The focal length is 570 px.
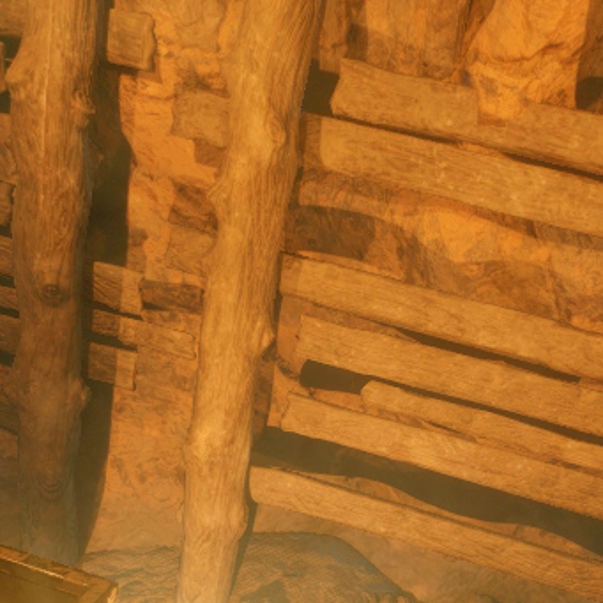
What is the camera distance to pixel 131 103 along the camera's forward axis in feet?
11.7

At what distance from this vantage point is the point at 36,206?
3.32 meters

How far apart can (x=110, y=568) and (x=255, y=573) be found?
991 mm

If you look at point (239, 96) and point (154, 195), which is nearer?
point (239, 96)

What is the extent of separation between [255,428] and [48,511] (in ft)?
4.61

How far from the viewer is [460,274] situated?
3.23 meters

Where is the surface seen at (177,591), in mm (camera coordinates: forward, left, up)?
(3504, 793, -1864)

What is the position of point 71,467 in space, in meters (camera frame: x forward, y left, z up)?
(3.74, 1.45, -1.09)

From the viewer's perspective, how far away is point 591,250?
3015 mm

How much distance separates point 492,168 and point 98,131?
229 centimetres

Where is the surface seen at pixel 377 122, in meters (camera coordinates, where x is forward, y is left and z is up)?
(3.05, -0.41, 0.88)

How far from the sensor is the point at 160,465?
13.7 ft

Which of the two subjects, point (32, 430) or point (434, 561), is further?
point (434, 561)

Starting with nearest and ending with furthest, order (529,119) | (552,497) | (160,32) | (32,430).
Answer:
(529,119) → (552,497) → (160,32) → (32,430)

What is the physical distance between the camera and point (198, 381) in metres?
3.22

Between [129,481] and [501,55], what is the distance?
3536 millimetres

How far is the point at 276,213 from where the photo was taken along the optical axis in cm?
300

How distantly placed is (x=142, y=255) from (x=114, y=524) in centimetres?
193

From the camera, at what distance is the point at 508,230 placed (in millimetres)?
3137

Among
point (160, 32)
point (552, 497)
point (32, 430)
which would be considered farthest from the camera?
point (32, 430)

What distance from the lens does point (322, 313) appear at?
151 inches

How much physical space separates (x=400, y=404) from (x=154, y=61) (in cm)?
225
